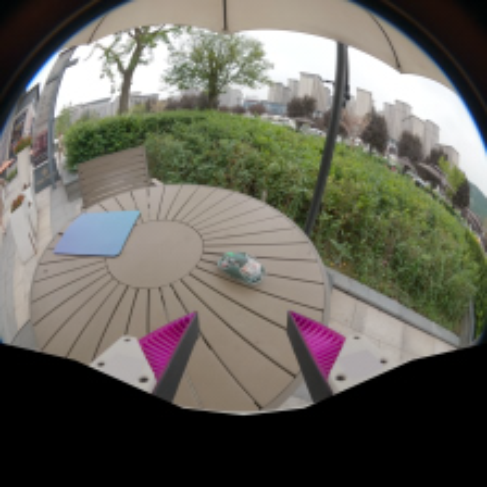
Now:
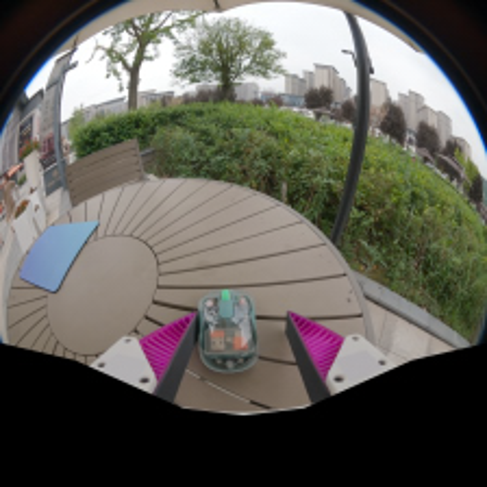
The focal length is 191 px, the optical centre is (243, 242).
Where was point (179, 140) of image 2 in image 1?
[169, 147]
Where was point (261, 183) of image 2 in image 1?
[244, 190]
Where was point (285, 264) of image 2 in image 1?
[273, 236]
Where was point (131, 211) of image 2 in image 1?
[166, 206]
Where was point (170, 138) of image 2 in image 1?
[160, 144]
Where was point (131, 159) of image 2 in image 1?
[139, 164]
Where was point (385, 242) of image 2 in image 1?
[354, 242]
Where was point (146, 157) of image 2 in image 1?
hidden
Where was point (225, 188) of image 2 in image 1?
[229, 193]
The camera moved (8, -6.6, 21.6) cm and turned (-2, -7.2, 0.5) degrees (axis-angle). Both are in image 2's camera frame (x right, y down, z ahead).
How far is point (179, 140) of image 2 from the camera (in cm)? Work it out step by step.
Same point in image 1: (169, 147)
Lens distortion: too large to triangulate
Depth by eye ~ 208.3 cm
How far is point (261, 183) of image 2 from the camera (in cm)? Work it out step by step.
Same point in image 1: (244, 190)
Lens distortion: small
With the camera's turn undone = (244, 190) rotated by (2, 7.2, -0.5) degrees = (268, 182)
Disparity in x = 268 - 261 = 7 px, too small to triangulate
Depth by eye ~ 174.5 cm
